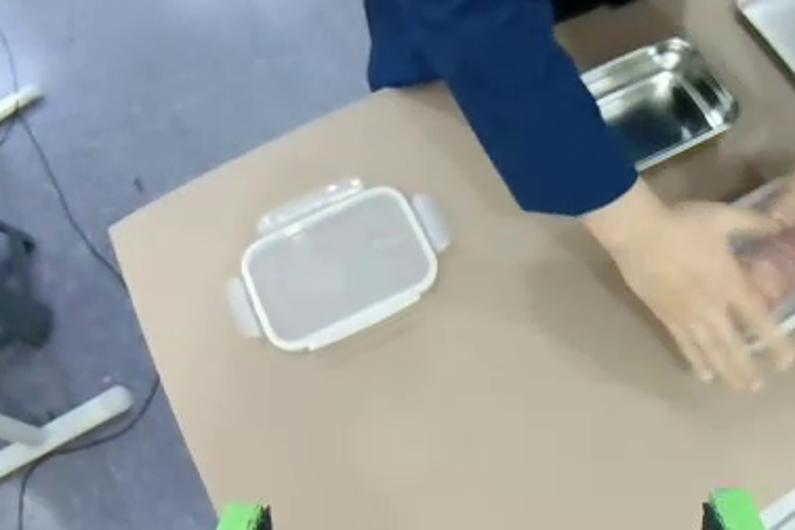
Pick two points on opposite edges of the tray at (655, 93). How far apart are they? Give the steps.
Actual size ≈ 12.5 cm
Opposite edges: (638, 49), (688, 149)
Size in pixels = √((688 − 638)² + (149 − 49)²) = 112 px
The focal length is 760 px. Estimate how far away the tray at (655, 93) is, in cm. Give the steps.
Depth = focal length × actual size / size in pixels = 760 × 12.5 / 112 = 84.8 cm
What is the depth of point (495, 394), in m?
0.730
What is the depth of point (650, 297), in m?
0.654
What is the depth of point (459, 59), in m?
0.590
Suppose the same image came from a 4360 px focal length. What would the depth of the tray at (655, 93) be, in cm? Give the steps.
Depth = focal length × actual size / size in pixels = 4360 × 12.5 / 112 = 486.6 cm
